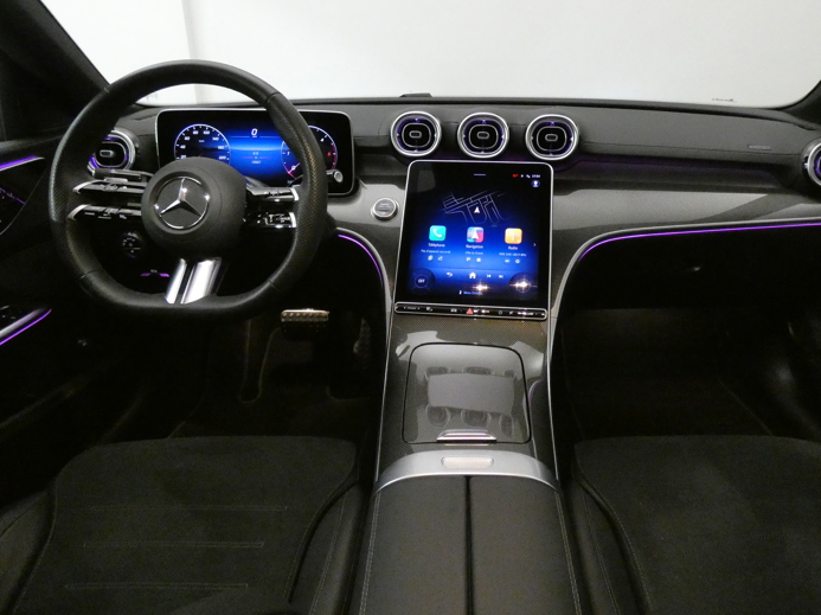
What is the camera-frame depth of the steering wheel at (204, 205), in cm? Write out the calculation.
Opposite edges: (48, 190), (327, 190)
True span across the view ≈ 37.9 cm
Span in the image = 327 − 48 = 279 px
Focal length ≈ 550 px
Distance = focal length × true span ÷ span in the image = 550 × 37.9 ÷ 279 = 74.7 cm
